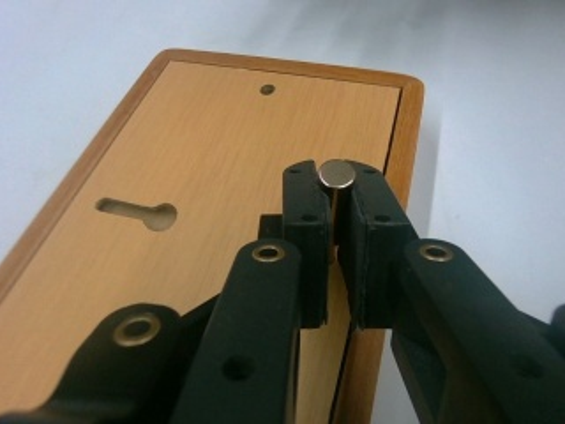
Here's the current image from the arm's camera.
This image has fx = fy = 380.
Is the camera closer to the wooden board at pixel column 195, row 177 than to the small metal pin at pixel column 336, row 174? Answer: No
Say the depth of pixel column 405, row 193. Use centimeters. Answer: 11.3 centimeters
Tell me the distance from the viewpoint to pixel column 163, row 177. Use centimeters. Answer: 13.4 centimeters
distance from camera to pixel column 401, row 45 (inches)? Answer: 7.8 inches
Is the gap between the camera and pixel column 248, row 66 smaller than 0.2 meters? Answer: Yes
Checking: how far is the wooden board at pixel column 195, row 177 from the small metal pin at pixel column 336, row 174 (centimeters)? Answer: 5.8 centimeters
